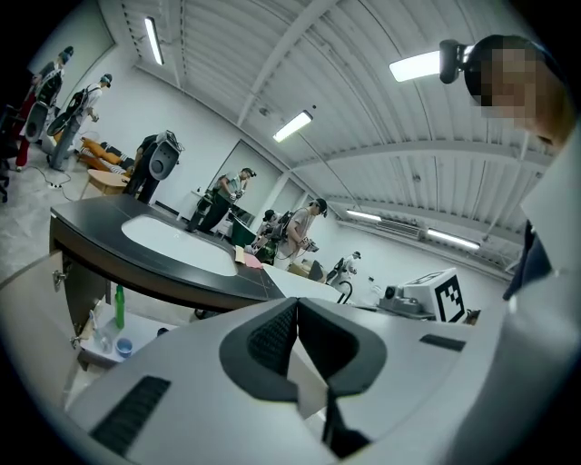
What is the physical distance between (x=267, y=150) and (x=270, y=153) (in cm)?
15.6

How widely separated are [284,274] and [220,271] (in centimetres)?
117.6

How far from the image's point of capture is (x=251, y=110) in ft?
7.817

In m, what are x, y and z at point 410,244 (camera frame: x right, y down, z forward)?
(3.468, 0.360, 3.378)

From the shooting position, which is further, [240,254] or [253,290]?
[240,254]

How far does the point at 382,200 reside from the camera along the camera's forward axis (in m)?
3.152

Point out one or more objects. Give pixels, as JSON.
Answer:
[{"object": "green bottle", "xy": [119, 307]}]

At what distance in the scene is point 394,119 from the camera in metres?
1.235

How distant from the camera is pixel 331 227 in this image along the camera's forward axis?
5436 mm

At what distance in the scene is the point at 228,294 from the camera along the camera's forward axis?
35.6cm

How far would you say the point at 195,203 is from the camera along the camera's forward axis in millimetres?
2652

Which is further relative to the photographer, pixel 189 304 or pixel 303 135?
pixel 303 135

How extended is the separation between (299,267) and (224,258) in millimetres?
2700

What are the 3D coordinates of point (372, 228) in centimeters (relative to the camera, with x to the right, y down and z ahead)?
(256.9, -14.1, 416.4)

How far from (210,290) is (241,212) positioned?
4.023 meters

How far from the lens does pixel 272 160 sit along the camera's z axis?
387.4cm

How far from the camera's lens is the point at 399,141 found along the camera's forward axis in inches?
58.23

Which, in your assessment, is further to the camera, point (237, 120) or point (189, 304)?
point (237, 120)
